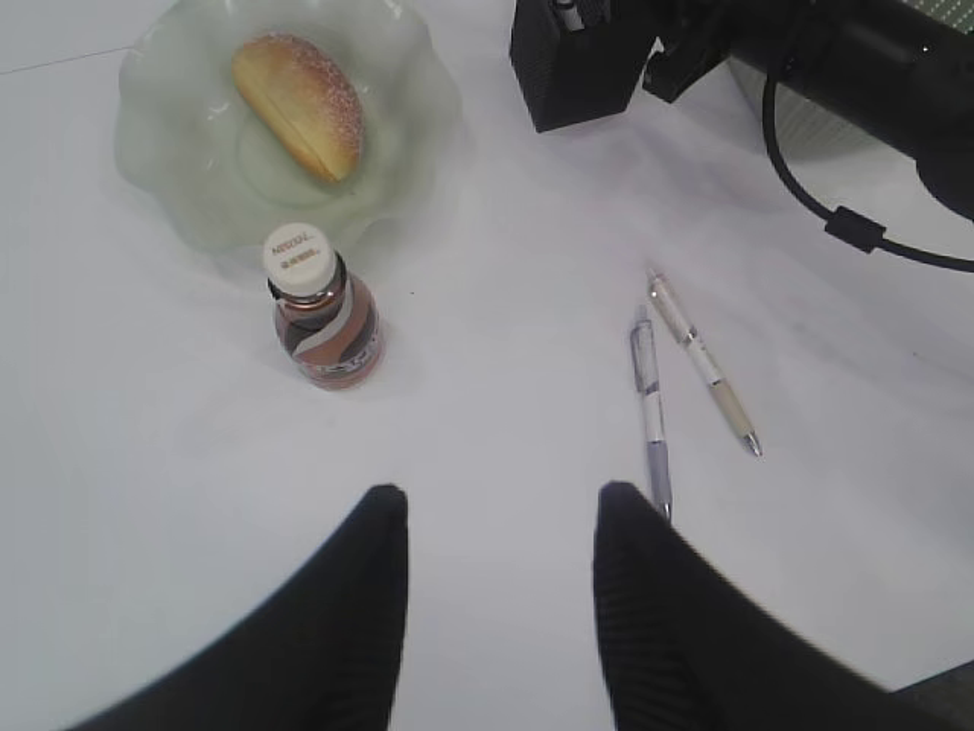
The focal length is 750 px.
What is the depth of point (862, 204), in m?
0.559
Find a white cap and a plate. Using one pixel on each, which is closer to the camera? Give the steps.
White cap: at (299, 255), depth ≈ 34.3 cm
Plate: at (190, 143), depth ≈ 51.5 cm
Depths: 34.3 < 51.5
Closer: white cap
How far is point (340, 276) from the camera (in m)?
0.366
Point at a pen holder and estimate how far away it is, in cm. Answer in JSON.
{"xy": [580, 75], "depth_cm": 49.9}
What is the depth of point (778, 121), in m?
0.536
